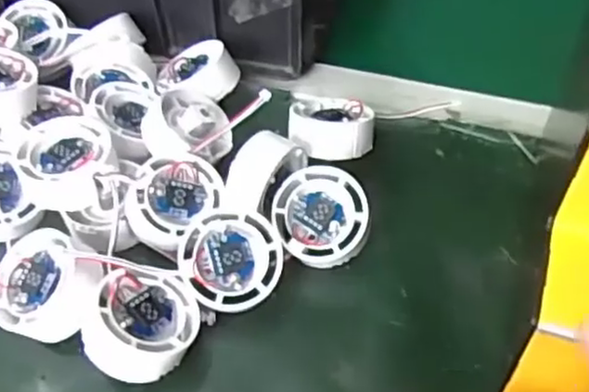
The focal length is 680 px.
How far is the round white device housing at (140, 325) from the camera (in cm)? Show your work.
Endpoints: (81, 328), (200, 327)
Physical size: about 6.1 cm
Size in the image = sqrt((200 - 81)^2 + (328 - 327)^2) = 119 px
Distance = focal length * physical size / size in the image = 680 * 6.1 / 119 = 34.9 cm
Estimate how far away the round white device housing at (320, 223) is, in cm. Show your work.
Endpoints: (320, 165), (320, 269)
Physical size: about 5.9 cm
Size in the image = 269 - 165 = 104 px
Distance = focal length * physical size / size in the image = 680 * 5.9 / 104 = 38.6 cm
